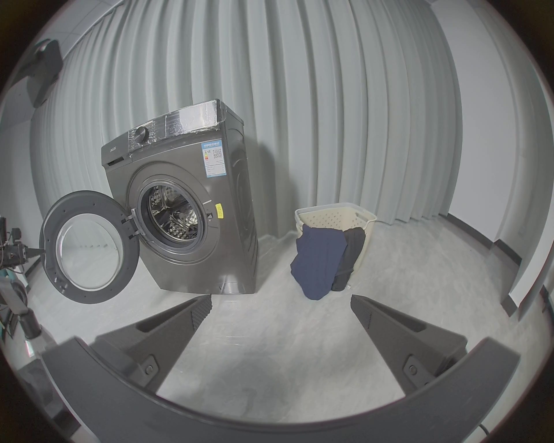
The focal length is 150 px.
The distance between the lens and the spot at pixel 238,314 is 629 mm.
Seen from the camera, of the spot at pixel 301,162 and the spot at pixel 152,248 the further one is the spot at pixel 301,162.
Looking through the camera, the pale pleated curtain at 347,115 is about 851 mm away.
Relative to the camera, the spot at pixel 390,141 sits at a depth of 937 mm.
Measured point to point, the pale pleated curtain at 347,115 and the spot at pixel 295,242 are 1007 mm apart.
